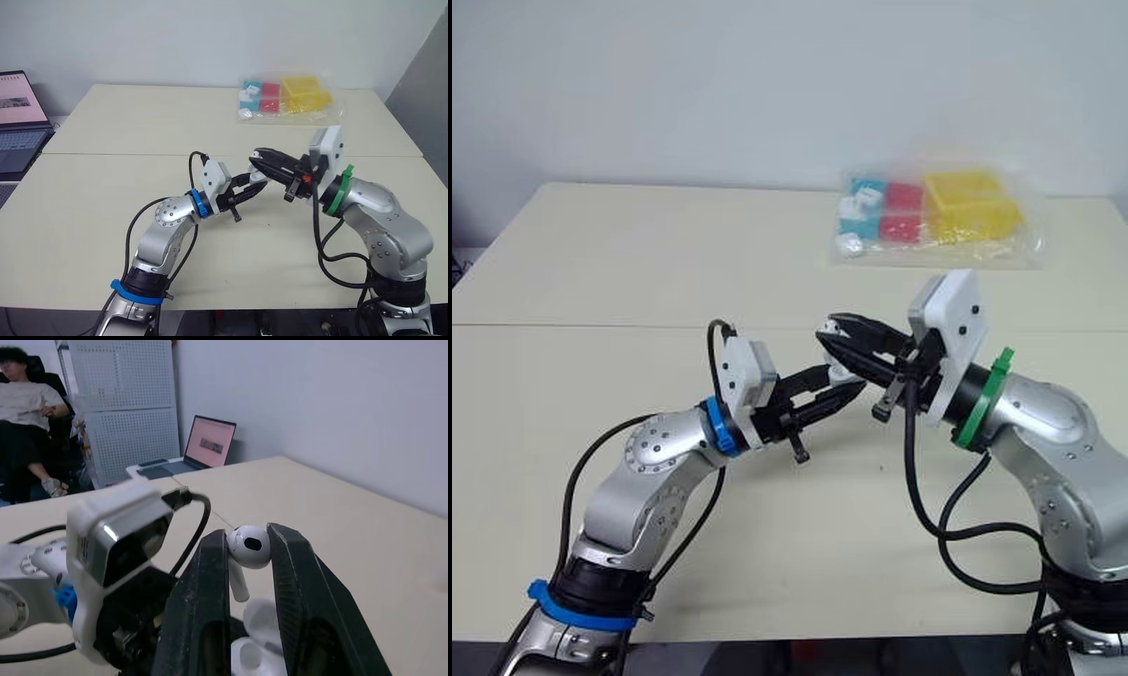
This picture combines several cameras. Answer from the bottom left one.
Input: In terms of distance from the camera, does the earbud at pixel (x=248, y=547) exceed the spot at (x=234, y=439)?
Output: no
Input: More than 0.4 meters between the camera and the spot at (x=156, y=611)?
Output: no
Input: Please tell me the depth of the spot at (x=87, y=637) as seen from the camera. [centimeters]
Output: 15.1 centimeters
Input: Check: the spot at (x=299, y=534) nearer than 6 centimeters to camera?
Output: no
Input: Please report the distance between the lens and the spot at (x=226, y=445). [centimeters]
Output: 112.8 centimeters
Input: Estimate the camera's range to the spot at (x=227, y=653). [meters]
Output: 0.062 meters
